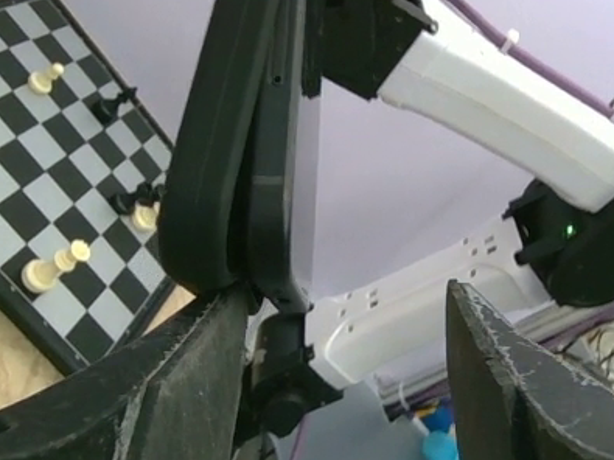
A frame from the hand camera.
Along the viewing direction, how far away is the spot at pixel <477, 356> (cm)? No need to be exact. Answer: About 10 cm from the camera.
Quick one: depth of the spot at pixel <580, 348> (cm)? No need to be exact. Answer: Around 85 cm.
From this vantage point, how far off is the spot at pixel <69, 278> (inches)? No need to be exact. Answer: The spot at pixel <69, 278> sits about 22 in away.
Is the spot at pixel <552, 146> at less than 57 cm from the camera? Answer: Yes
